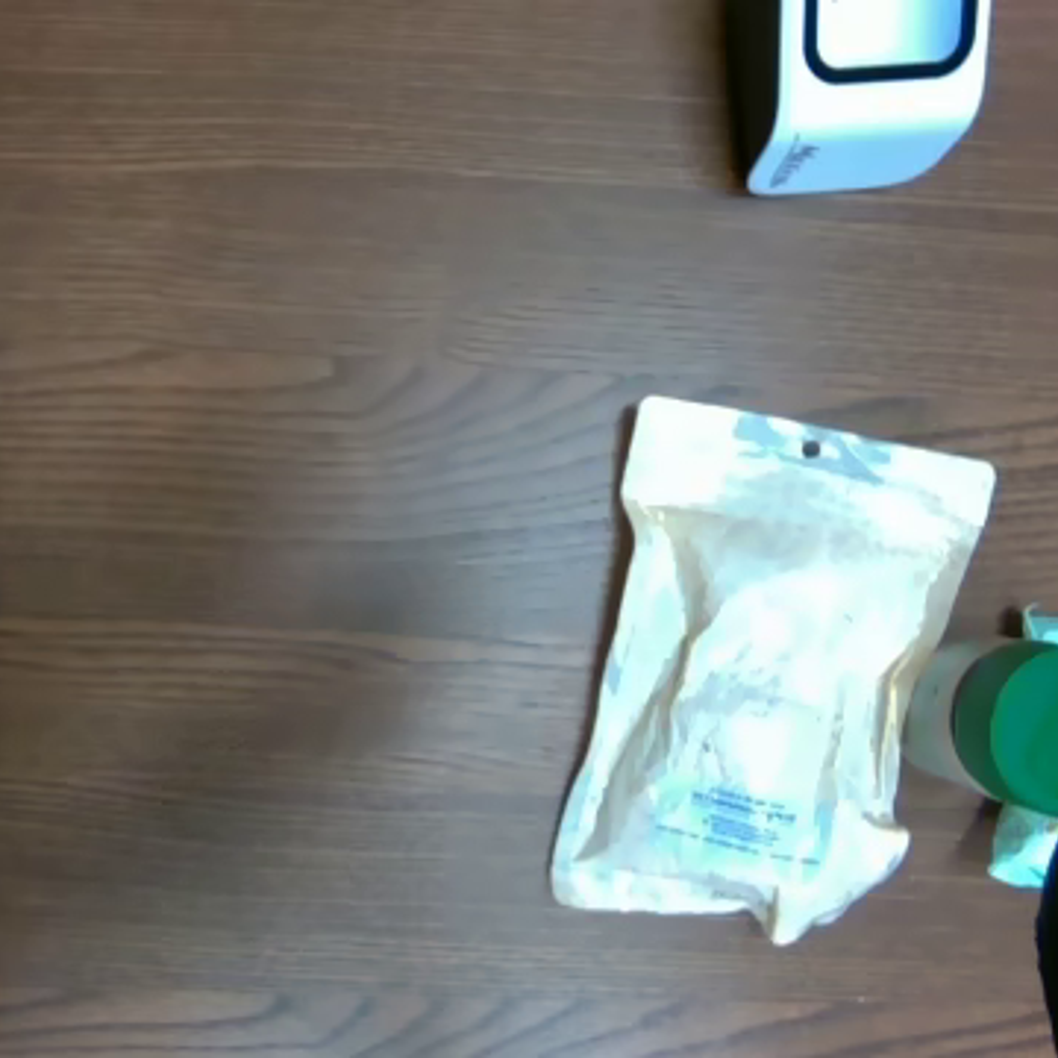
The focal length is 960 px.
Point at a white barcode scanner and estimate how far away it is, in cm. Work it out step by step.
Location: (859, 72)
Edges: (733, 98), (980, 98)
Span in pixels = 980 − 733 = 247 px
True span ≈ 10.1 cm
Depth = focal length × true span ÷ span in pixels = 960 × 10.1 ÷ 247 = 39.3 cm
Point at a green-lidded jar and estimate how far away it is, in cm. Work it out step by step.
Location: (1027, 709)
Edges: (1010, 800), (1054, 645)
Span in pixels = √((1054 − 1010)² + (800 − 645)²) = 161 px
True span ≈ 6.1 cm
Depth = focal length × true span ÷ span in pixels = 960 × 6.1 ÷ 161 = 36.4 cm
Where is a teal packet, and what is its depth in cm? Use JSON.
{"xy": [1021, 836], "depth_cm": 42.0}
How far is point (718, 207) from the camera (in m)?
0.446
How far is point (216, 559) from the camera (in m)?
0.425
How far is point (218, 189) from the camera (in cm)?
43.1
